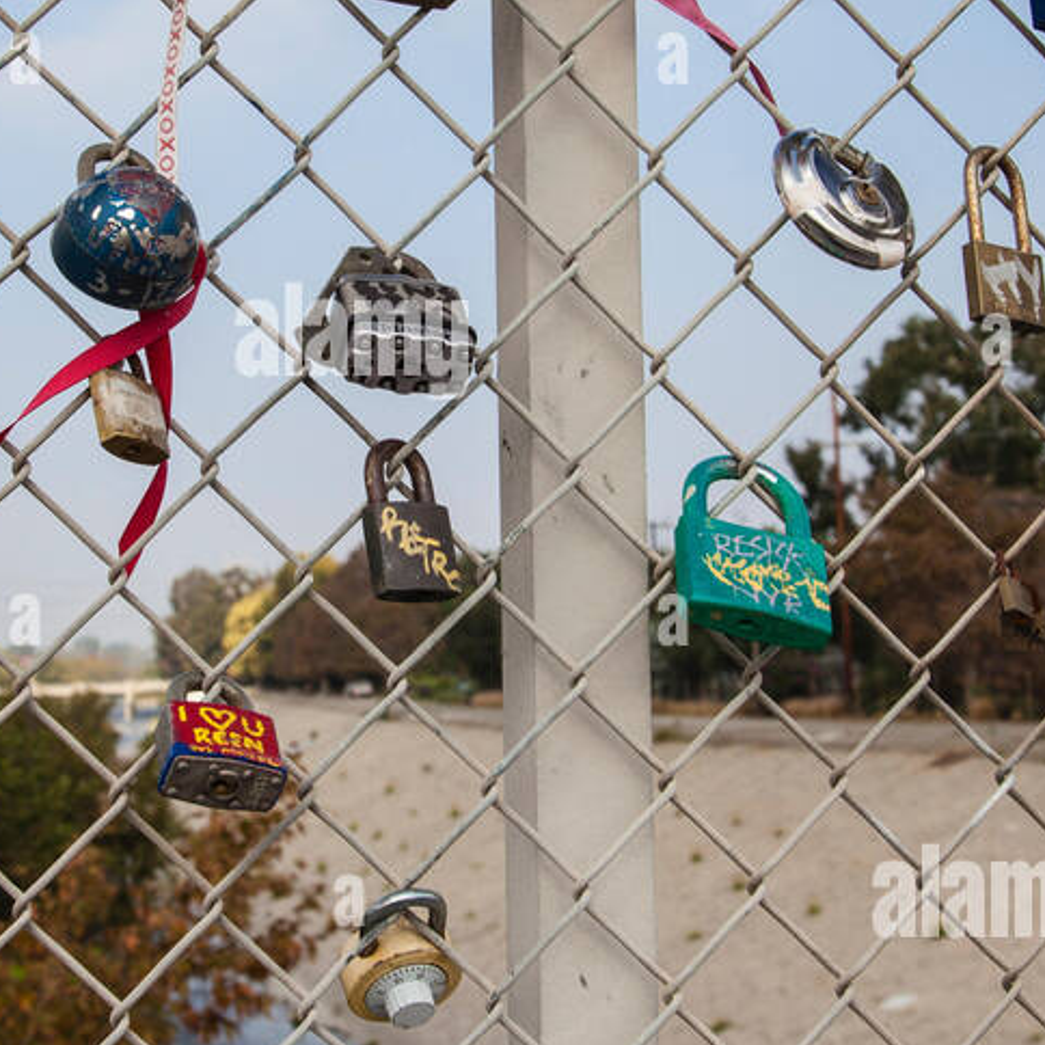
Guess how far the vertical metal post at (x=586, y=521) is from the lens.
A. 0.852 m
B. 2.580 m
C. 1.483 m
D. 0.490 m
A
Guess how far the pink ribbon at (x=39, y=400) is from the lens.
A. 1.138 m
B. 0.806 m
B
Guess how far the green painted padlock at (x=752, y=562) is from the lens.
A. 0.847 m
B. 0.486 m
A
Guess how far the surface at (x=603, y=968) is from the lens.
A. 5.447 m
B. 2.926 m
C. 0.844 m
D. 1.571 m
C
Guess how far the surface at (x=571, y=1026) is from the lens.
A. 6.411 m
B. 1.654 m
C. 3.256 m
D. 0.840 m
D
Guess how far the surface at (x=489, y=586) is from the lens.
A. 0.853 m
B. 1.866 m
A
